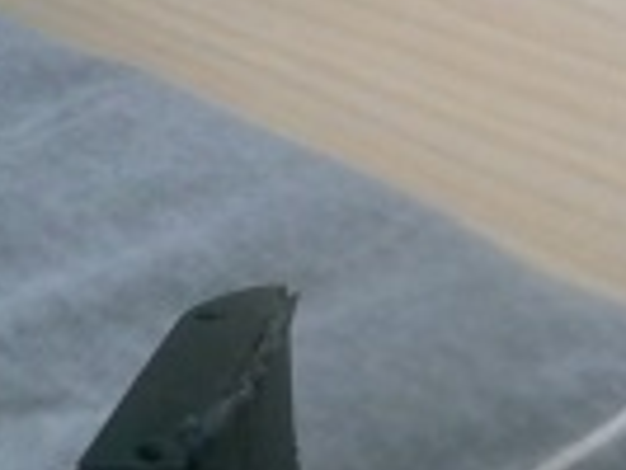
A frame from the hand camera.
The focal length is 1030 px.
(1) Going by depth from the camera, is the spot at column 567, row 58 the nearer one relative to the spot at column 77, row 317?
a. No
b. Yes
Solution: a.
(2) Who's farther from the camera here, the spot at column 129, row 101 or the spot at column 327, row 274?
a. the spot at column 327, row 274
b. the spot at column 129, row 101
Solution: b.
(3) Work out how far the spot at column 360, row 448 is from the camera's viewpoint.
a. 9.5 cm
b. 49.2 cm
c. 16.4 cm
d. 28.4 cm
Solution: c.
(4) What distance separates the spot at column 604, row 171 from the camera?
a. 20.9 cm
b. 10.0 cm
Solution: a.
(5) Tell me how far into the scene the spot at column 463, row 227 sits, measured from the camera.
a. 19.6 cm
b. 5.7 cm
c. 10.5 cm
Solution: a.
